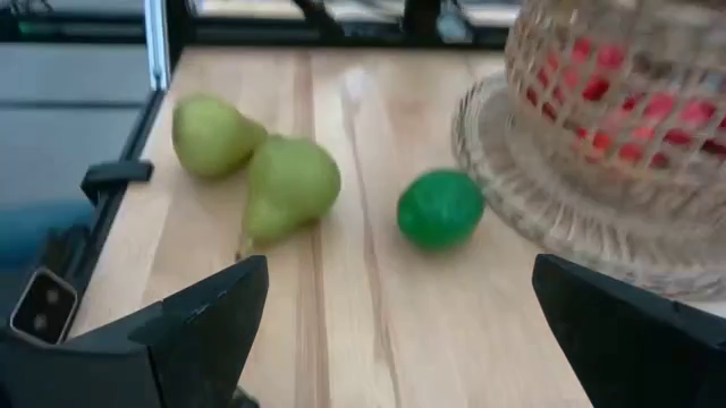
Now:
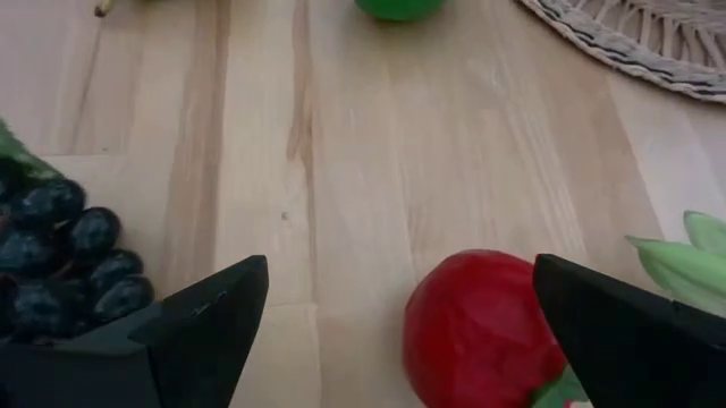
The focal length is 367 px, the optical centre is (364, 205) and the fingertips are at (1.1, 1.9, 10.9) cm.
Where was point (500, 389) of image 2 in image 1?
out of view
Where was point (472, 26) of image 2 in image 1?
[487, 247]
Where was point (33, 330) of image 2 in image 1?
out of view
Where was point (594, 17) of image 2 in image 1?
[569, 231]
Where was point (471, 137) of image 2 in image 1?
[502, 334]
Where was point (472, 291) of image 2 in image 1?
out of view
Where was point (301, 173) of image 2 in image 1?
[386, 372]
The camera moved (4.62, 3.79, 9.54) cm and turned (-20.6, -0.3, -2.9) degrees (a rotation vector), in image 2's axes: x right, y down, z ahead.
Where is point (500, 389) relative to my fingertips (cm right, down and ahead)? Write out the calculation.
Same point in image 1: out of view, so can't triangulate
Depth by eye ≈ 11.1 cm
Right of the camera = (x - centre x) × depth / focal length = (500 - 364) × 11.1 / 367 = 4.1 cm
Down from the camera = (y - centre y) × depth / focal length = (389 - 205) × 11.1 / 367 = 5.6 cm
From the fingertips = (right, down, depth) - fingertips = (4.1, 5.6, 11.1) - (1.1, 1.9, 10.9) = (3.0, 3.7, 0.2) cm
Between the fingers? no
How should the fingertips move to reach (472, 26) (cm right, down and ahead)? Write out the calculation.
Same point in image 1: (487, 247)
Lens distortion: small
Corrected for the turn = (487, 247) rotated by (20.6, 0.3, 2.9) degrees = (493, 120)
Disparity in y = 120 - 26 = 94 px
Pixels from centre = 120 - 205 = -85 px
Depth = (focal length × move down - pixels from centre × move ahead) / disparity = (367 × 3.79 - (-85) × 9.54) / 94 = (1390.93 - (-810.9)) / 94 = 2201.83 / 94 = 23.4 cm
Right of the camera = (x - centre x) × depth / focal length = (472 - 364) × 23.4 / 367 = 6.9 cm
Down from the camera = (y - centre y) × depth / focal length = (26 - 205) × 23.4 / 367 = -11.4 cm
From the fingertips = (right, down, depth) - fingertips = (6.9, -11.4, 23.4) - (1.1, 1.9, 10.9) = (5.8, -13.3, 12.5) cm
Between the fingers? no
